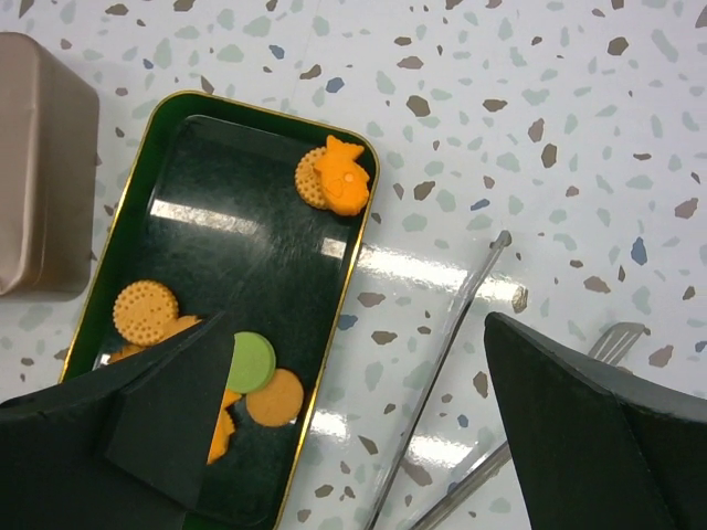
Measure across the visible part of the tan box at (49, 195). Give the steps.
Real size ≈ 17.1 cm
Edge pixels: (49, 53), (49, 295)
Size in pixels = 295 - 53 = 242 px
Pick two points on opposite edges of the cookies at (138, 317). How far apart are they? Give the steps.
Real size ≈ 4.8 cm
Edge pixels: (121, 335), (168, 288)
Size in pixels = √((168 - 121)² + (335 - 288)²) = 66 px
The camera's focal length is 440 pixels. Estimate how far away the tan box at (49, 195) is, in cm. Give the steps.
Distance = focal length · real size / size in pixels = 440 · 17.1 / 242 = 31.1 cm
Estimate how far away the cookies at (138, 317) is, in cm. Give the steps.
Distance = focal length · real size / size in pixels = 440 · 4.8 / 66 = 32.0 cm
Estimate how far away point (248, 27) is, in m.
0.36
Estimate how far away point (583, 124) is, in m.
0.35
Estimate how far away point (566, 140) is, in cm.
34.8
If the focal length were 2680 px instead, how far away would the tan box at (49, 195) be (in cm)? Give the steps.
Distance = focal length · real size / size in pixels = 2680 · 17.1 / 242 = 189.4 cm
